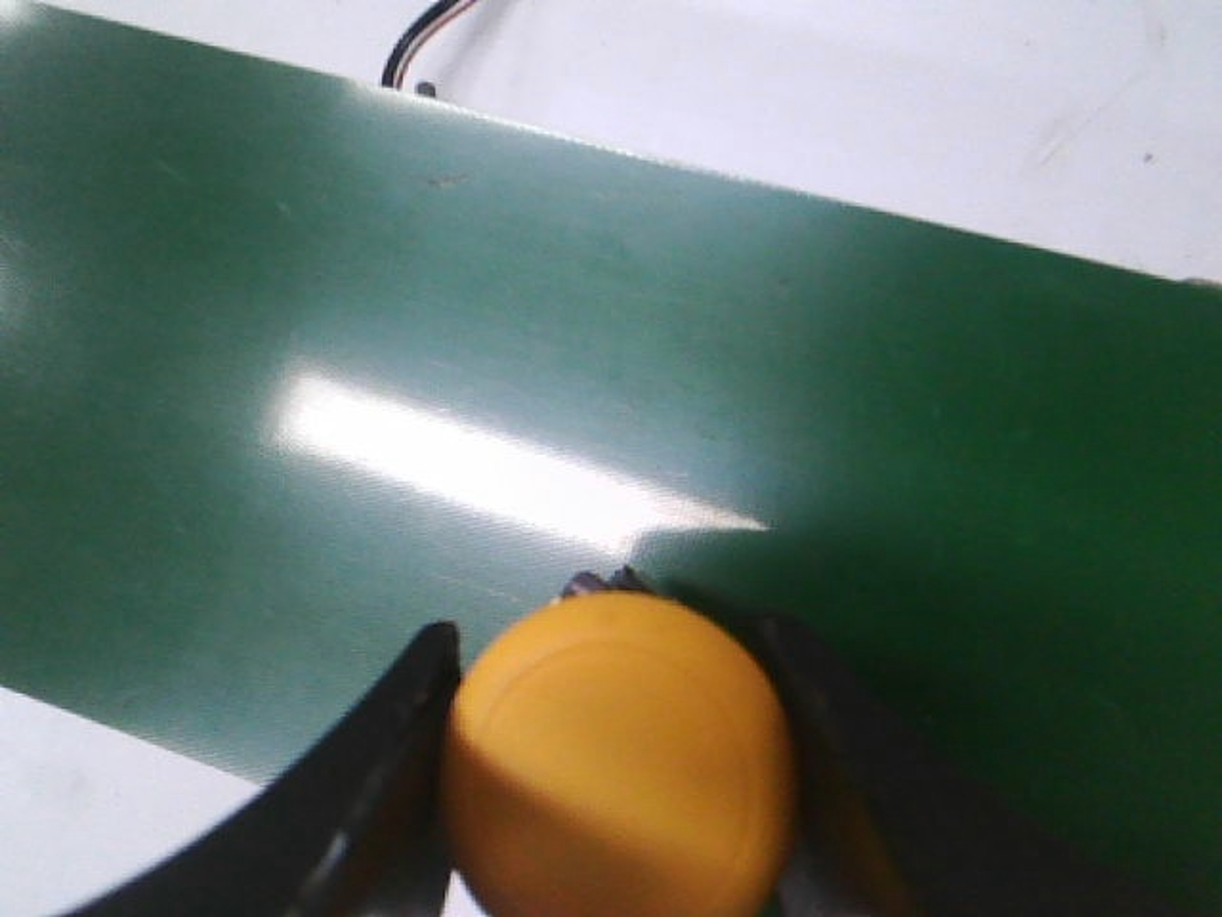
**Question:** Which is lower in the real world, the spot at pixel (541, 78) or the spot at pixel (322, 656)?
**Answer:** The spot at pixel (541, 78) is lower.

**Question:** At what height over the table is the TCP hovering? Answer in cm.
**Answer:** The tips are 14.3cm up.

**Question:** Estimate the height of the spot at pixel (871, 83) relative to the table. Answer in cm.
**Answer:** It's 0.0cm up.

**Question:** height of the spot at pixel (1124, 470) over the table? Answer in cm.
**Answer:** Its height is 7.1cm.

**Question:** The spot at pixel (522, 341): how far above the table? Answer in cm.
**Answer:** It's 7.0cm up.

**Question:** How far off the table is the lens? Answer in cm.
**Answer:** The camera is at 26.2cm.

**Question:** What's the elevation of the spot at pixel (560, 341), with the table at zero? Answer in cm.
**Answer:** It's 7.0cm up.

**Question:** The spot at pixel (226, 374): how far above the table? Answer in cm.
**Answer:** Its height is 6.9cm.

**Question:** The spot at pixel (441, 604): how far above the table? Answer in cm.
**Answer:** Its height is 7.0cm.

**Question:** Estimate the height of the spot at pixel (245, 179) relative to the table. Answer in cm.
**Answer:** It's 7.0cm up.

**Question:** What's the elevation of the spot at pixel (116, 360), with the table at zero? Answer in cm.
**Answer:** Its height is 6.9cm.

